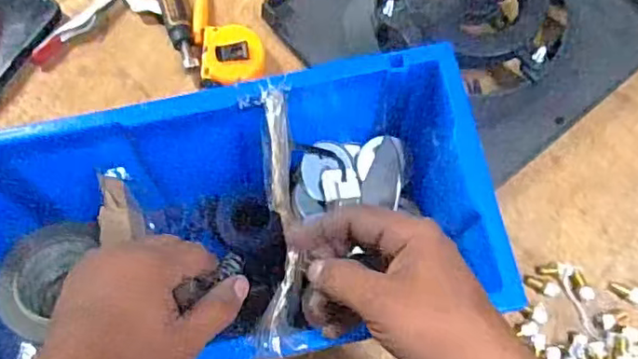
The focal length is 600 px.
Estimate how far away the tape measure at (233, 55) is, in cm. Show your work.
Edge pixels: (201, 55), (266, 55)
Physical size ≈ 6.7 cm
Size in pixels = 266 - 201 = 65 px
Distance from the camera = focal length × physical size / size in pixels = 600 × 6.7 / 65 = 61.8 cm
